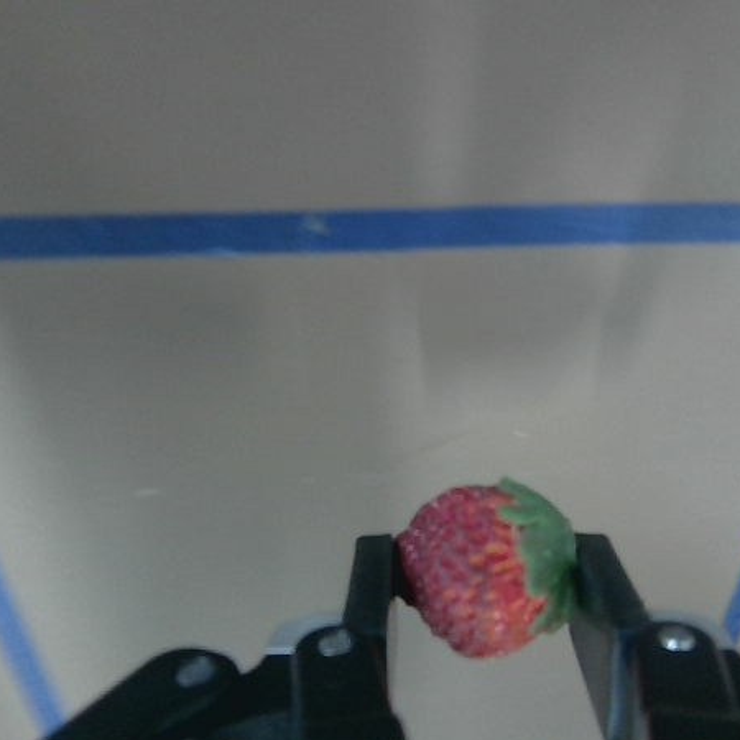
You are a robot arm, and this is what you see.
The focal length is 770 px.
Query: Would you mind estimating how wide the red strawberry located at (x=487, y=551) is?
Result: 0.030 m
